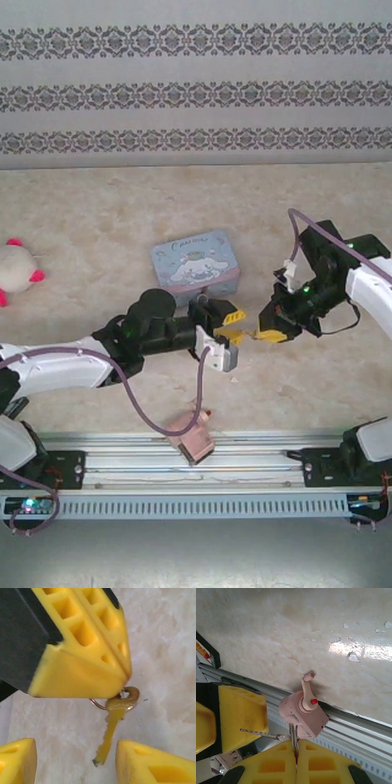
Q: How far the fingers are from the key at (113, 721)? Round it. Say it as you would aloud.
A: one inch
